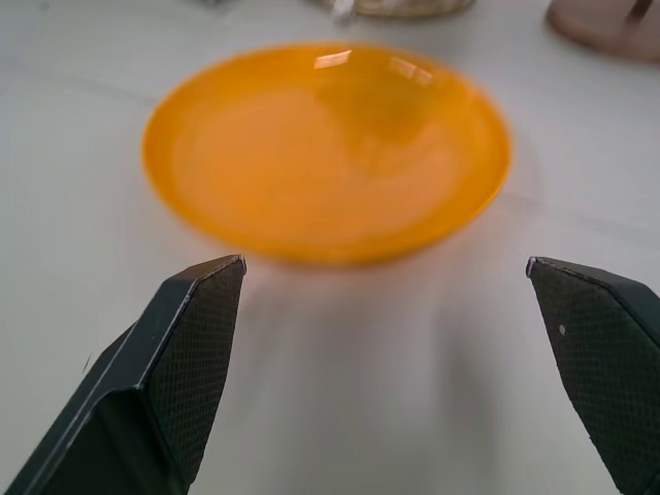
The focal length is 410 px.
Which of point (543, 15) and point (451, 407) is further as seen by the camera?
point (543, 15)

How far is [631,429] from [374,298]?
0.11m

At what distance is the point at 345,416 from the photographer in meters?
0.14

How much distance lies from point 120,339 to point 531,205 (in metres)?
0.21

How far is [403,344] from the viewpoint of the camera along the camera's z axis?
15.6 cm

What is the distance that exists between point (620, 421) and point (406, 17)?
1.334 ft

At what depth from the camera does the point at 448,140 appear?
24.3 centimetres

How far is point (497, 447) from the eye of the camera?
0.423 ft

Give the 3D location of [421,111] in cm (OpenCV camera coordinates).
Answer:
(6.3, -8.8, 26.4)

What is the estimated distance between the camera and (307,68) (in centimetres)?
28.2

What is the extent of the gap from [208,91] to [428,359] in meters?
0.21

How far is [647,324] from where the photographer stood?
0.07 meters

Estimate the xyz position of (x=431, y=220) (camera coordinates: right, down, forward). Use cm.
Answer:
(5.1, -1.3, 19.2)

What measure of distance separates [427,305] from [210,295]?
0.359 feet

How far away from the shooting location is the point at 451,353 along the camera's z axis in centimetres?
15.3

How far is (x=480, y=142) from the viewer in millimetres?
231

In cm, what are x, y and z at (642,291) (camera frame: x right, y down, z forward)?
(5.7, 0.8, 7.2)

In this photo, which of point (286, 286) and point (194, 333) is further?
point (286, 286)

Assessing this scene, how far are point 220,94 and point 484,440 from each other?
238 millimetres

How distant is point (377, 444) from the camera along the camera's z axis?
0.13m

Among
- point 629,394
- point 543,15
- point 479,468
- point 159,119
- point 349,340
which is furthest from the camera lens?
point 543,15

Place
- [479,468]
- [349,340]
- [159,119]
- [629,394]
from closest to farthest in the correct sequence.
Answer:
[629,394] < [479,468] < [349,340] < [159,119]

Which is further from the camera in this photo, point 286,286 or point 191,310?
point 286,286
